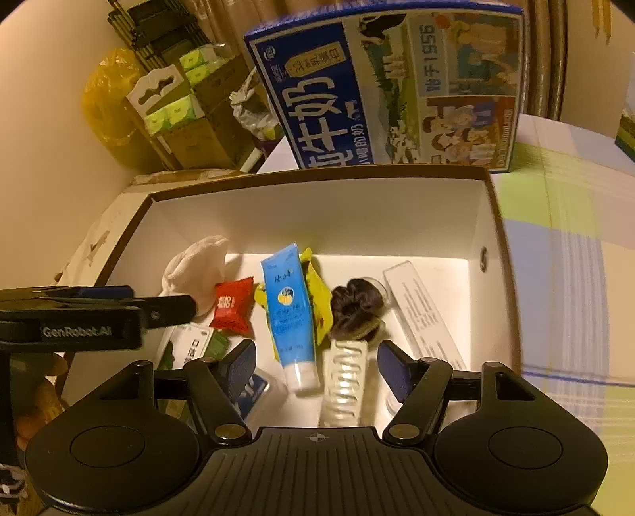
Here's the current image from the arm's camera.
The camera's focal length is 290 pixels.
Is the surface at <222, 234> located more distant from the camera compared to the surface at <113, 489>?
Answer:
yep
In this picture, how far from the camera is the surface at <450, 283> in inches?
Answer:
10.5 inches
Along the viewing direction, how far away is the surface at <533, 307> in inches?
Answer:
9.0 inches
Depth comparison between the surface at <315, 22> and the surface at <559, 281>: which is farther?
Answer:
the surface at <559, 281>
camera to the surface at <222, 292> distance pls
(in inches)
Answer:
12.0 inches
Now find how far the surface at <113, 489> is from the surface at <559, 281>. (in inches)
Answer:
13.8 inches
